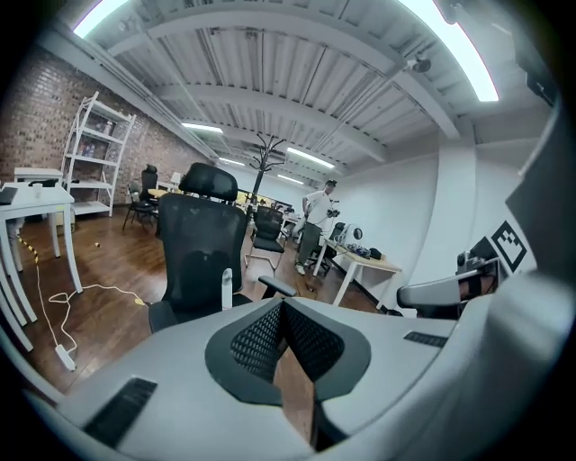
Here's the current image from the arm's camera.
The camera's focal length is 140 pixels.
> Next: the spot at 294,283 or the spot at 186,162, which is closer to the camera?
The spot at 294,283
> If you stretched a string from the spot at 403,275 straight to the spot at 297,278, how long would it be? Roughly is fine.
Approximately 1.7m
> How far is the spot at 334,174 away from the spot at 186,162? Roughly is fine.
Approximately 5.7m
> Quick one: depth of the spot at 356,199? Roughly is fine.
Approximately 3.3m
